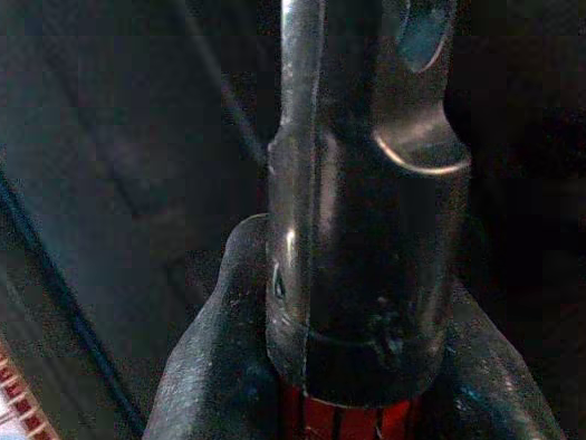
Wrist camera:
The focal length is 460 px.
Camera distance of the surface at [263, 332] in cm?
6.5
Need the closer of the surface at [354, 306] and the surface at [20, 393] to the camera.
surface at [354, 306]
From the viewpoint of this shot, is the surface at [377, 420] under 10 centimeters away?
yes
